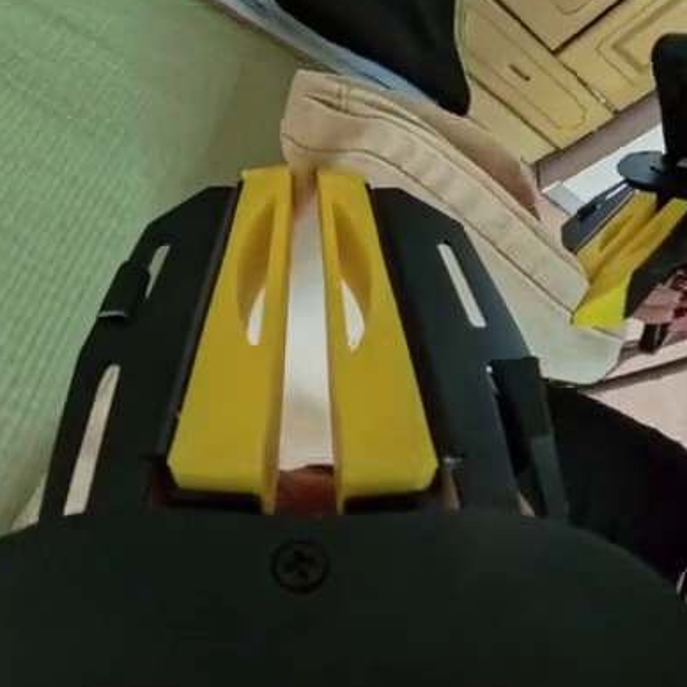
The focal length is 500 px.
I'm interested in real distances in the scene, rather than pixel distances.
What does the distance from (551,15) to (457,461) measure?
180.5 centimetres

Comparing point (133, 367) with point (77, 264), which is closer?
point (133, 367)

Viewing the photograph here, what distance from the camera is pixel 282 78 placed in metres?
0.54

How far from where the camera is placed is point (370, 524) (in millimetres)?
61

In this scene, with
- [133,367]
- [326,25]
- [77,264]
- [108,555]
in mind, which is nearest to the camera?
[108,555]

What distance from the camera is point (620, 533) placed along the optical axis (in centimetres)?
50.8

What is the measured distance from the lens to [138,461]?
6.9cm

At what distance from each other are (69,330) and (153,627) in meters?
0.38

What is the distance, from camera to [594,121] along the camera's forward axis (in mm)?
1766

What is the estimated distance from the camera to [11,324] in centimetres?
34.5

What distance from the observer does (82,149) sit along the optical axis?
39.8cm

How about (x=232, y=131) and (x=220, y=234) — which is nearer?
(x=220, y=234)

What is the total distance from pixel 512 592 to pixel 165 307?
2.72 inches

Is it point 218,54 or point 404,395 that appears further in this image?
point 218,54

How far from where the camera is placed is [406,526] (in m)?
0.06

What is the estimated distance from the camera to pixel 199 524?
0.195 feet

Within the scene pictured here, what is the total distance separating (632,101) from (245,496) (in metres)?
2.15

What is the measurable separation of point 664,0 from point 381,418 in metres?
1.86

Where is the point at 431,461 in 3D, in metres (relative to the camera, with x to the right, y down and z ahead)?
(0.013, 0.017, 0.073)

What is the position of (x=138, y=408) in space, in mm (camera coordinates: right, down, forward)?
(-31, 11, 74)

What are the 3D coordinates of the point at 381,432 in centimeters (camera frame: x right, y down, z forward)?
(0.6, 1.3, 7.6)

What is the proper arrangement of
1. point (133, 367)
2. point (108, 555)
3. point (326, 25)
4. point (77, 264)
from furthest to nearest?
point (326, 25)
point (77, 264)
point (133, 367)
point (108, 555)

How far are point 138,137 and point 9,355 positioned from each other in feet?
0.80
